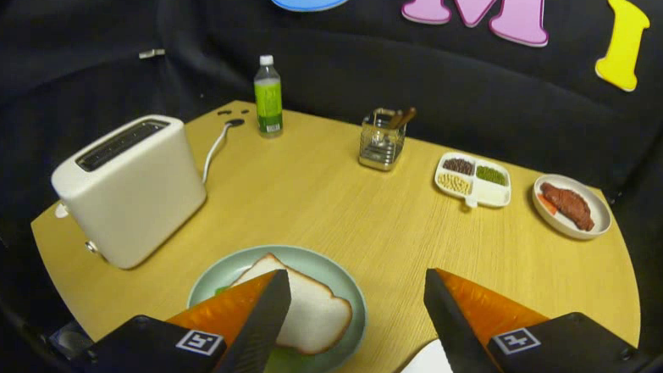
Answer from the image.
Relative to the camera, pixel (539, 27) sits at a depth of three hundred seventy-six millimetres.
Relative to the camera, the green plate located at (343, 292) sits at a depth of two hundred ninety millimetres.
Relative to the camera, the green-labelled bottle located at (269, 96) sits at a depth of five hundred ninety-eight millimetres.
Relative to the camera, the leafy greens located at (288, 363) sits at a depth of two hundred twenty millimetres.
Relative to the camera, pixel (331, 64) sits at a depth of six hundred seventy-seven millimetres.
